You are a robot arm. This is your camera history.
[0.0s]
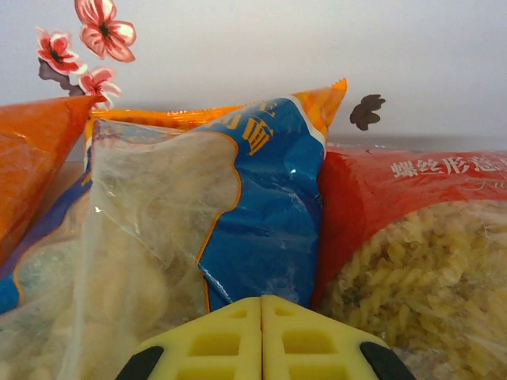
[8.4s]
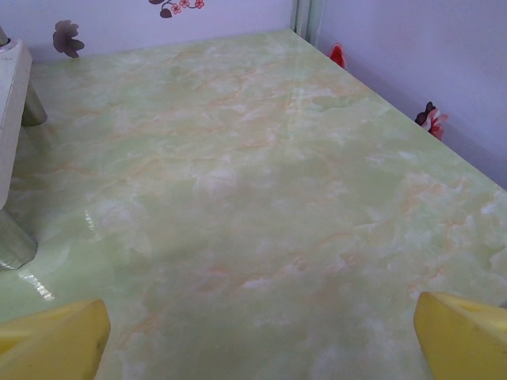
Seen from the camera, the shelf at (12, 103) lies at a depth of 19.2 cm.
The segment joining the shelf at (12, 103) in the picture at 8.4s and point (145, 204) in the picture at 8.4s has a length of 10.2 cm.
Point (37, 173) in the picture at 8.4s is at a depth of 23.7 cm.
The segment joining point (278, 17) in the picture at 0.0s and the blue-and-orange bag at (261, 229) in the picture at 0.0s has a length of 23.0 cm.
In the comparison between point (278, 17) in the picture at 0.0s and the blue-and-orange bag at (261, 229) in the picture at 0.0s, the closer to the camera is the blue-and-orange bag at (261, 229) in the picture at 0.0s.
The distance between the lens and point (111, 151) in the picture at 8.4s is 25.7 cm.
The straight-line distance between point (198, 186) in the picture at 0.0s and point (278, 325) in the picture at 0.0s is 7.1 cm.
